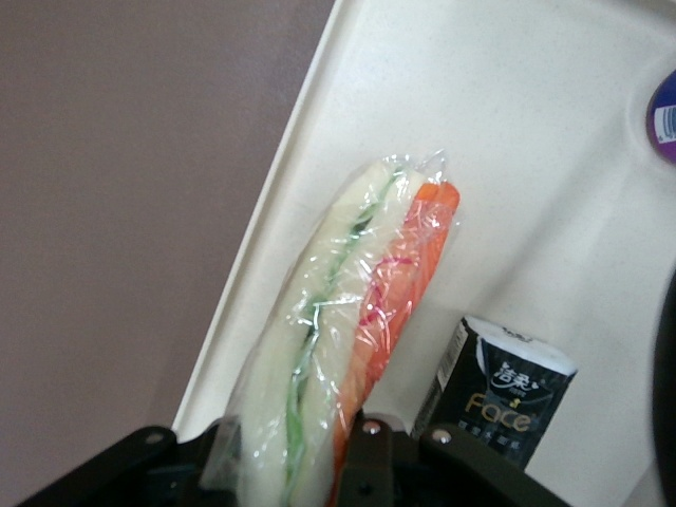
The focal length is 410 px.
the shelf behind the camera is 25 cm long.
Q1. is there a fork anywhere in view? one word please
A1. no

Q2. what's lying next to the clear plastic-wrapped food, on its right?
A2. a black pack with "face" on it

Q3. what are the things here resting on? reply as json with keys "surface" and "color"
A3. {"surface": "tray", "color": "white"}

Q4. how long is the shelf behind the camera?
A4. the shelf behind the camera is 25 cm long.

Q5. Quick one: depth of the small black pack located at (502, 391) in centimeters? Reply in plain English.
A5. 18.0 cm from the camera.

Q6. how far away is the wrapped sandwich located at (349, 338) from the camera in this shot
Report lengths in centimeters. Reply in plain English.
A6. Approximately 12.8 cm.

